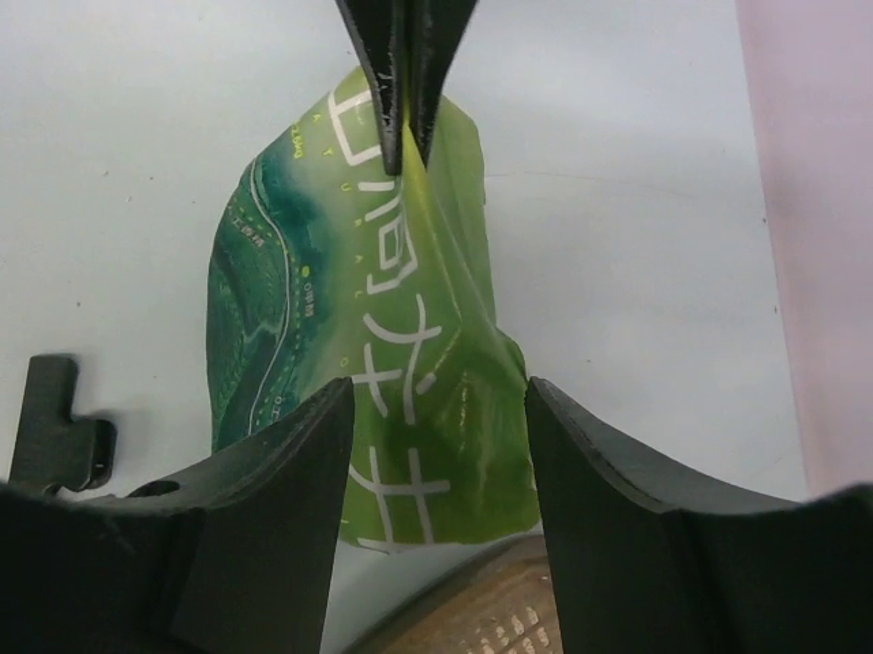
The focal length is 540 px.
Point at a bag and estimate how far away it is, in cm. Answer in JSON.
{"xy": [349, 271], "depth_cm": 20.3}
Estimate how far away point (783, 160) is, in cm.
53.2
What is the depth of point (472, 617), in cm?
27.4
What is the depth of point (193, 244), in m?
0.32
